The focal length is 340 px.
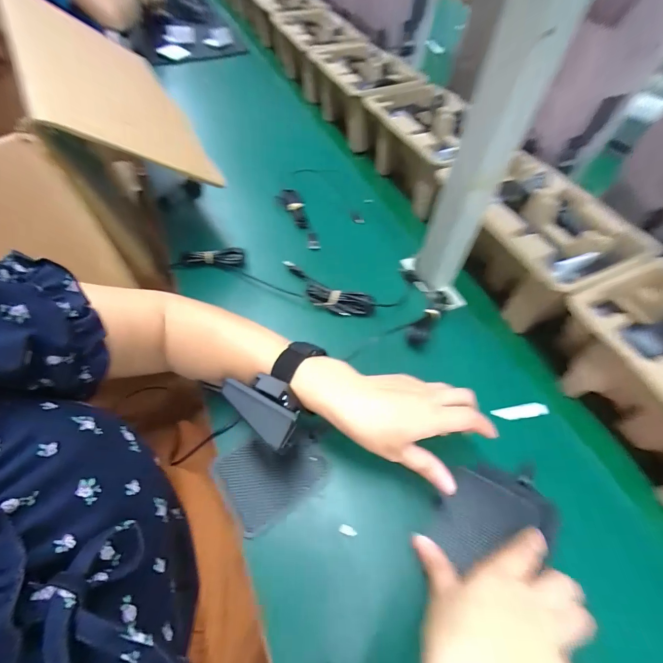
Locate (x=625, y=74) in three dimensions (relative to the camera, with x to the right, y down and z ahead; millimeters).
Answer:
(411, -360, 471)

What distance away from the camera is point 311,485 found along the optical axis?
0.324m

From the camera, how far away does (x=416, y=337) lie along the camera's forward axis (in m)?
0.403

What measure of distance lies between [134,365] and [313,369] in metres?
0.164

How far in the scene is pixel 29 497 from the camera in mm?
169

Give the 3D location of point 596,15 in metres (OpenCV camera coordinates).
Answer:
(0.291, -0.349, 0.369)

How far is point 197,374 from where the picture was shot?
12.31 inches

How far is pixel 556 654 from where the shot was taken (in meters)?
0.216

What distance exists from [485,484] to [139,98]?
739 mm

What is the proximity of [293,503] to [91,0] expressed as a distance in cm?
124.2

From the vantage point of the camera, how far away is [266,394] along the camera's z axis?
263 mm

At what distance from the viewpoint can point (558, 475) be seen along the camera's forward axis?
39.0 centimetres

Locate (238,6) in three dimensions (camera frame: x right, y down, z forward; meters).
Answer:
(-0.302, -1.043, 1.051)

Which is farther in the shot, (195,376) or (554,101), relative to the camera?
(554,101)

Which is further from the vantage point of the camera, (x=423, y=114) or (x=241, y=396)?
(x=423, y=114)

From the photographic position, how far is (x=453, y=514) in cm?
33.2

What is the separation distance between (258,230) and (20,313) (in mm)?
684

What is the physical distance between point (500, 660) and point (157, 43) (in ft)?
4.788

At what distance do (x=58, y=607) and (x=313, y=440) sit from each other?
0.729ft

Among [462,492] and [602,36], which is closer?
[462,492]

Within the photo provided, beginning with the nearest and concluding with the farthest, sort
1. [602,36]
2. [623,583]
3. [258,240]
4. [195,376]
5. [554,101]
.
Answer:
[195,376] < [623,583] < [602,36] < [554,101] < [258,240]

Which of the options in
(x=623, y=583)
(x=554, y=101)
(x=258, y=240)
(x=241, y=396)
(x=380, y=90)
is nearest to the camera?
(x=241, y=396)

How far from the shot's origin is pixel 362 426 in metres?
0.273
